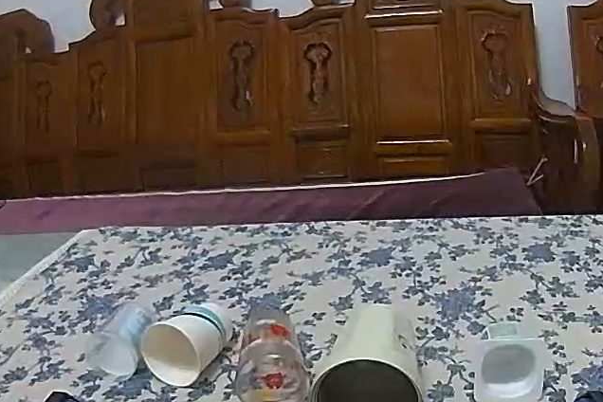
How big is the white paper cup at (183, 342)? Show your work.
Real span: about 9.8 cm
Edge pixels: (153, 373), (219, 307)
Apparent span = sqrt((219 - 153)^2 + (373 - 307)^2) = 93 px
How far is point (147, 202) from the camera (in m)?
1.569
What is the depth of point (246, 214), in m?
1.378
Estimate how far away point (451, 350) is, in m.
0.588
